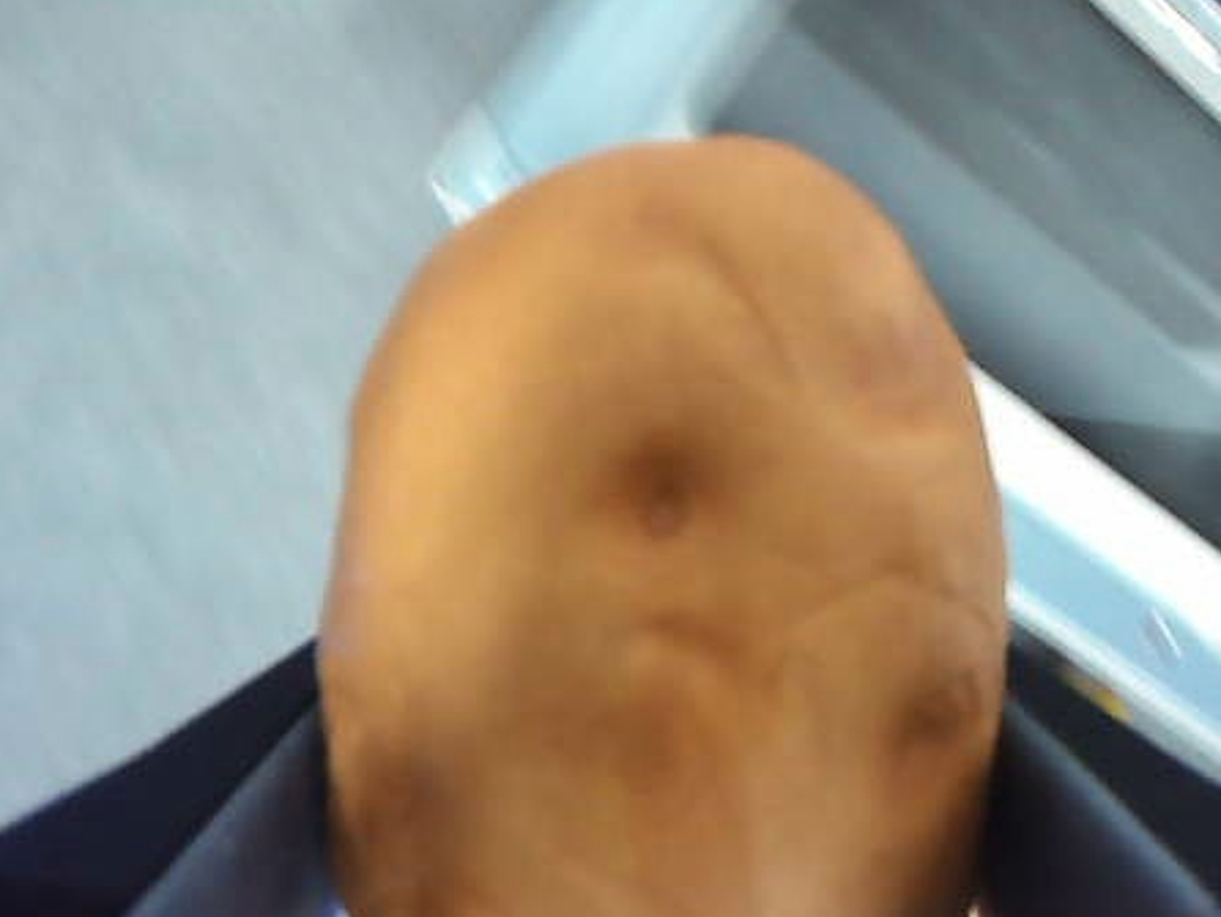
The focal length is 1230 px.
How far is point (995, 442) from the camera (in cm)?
33.2
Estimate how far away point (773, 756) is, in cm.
8.3
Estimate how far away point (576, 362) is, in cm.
8.6
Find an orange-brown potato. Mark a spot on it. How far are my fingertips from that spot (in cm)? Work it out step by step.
Where the fingertips would meet: at (673, 639), depth ≈ 13.4 cm
Orange-brown potato: at (661, 663), depth ≈ 8.3 cm
Ahead = object depth − fingertip depth = 8.3 − 13.4 = -5.1 cm
Right of the fingertips ≈ -0.1 cm
Down from the fingertips ≈ -0.8 cm
Total distance = √(ahead² + right² + down²) = √((-5.1)² + (-0.1)² + (-0.8)²) = 5.2 cm
